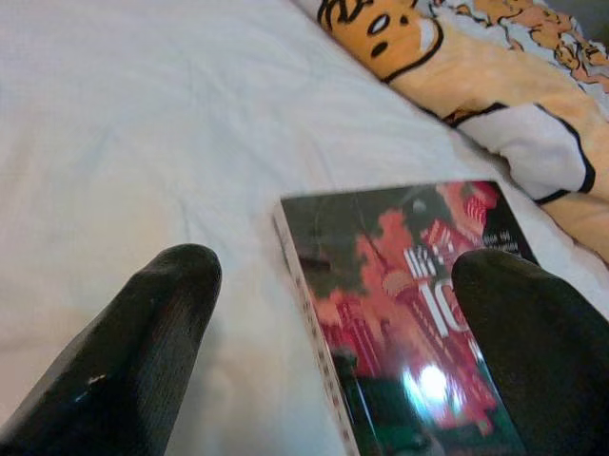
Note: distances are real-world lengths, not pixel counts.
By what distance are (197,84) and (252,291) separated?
0.135m

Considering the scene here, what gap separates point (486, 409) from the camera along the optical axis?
0.516 ft

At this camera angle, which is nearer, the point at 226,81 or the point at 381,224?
the point at 381,224

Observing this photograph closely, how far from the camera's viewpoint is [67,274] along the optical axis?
0.456 feet

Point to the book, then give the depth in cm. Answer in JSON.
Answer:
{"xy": [400, 304], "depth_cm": 16.7}

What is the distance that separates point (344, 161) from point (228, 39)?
0.403 feet

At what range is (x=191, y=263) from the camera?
0.282 feet

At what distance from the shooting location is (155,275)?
76 millimetres

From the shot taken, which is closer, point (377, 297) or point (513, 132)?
point (377, 297)

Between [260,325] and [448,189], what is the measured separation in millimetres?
124

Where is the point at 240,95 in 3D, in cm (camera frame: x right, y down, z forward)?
(-4.0, -8.1, 23.4)

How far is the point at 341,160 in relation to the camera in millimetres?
231

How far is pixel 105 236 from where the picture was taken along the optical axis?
0.500ft

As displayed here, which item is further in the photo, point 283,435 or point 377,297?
point 377,297

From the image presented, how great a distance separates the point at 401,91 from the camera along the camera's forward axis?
1.009 ft

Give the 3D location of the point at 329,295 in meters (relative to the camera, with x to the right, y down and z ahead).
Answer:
(0.009, 0.027, 0.158)

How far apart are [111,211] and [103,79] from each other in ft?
0.284

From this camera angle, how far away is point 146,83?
212 mm
